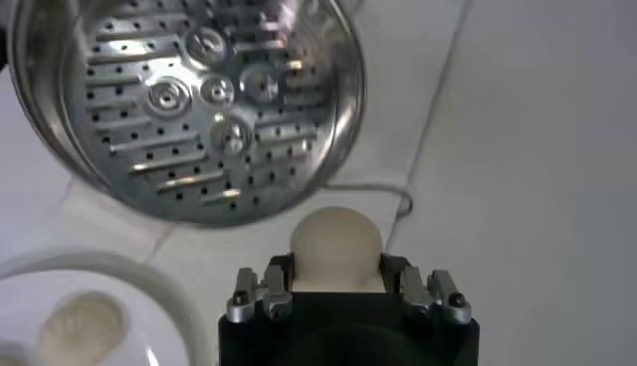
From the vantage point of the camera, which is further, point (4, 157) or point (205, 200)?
point (4, 157)

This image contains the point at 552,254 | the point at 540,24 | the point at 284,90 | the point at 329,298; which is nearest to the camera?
the point at 329,298

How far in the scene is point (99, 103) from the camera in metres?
0.316

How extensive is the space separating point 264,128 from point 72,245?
290mm

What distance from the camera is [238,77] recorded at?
1.199 feet

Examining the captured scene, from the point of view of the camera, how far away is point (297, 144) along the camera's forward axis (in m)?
0.376

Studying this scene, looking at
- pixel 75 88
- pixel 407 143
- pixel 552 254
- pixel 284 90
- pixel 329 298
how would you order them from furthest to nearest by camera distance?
1. pixel 552 254
2. pixel 407 143
3. pixel 284 90
4. pixel 75 88
5. pixel 329 298

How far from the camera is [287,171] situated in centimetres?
37.1

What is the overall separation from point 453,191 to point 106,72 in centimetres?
55.4

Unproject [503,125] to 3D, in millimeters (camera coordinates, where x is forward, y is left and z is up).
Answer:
(678, -374, 126)

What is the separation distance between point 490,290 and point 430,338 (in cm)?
55.4

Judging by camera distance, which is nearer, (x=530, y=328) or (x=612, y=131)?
(x=530, y=328)

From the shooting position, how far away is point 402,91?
616mm

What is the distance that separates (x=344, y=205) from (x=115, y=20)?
1.243 ft

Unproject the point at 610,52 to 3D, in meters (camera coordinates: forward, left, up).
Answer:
(0.841, -0.740, 0.345)

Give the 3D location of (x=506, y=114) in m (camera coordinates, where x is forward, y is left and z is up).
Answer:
(0.685, -0.384, 0.150)

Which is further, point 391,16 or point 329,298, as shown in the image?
point 391,16

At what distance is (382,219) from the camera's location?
55.8cm

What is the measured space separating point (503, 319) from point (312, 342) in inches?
24.10

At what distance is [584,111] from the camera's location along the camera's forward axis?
77.2 centimetres

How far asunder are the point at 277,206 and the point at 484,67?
56.6 centimetres

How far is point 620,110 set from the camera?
81.6 cm

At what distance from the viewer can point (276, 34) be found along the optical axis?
388mm
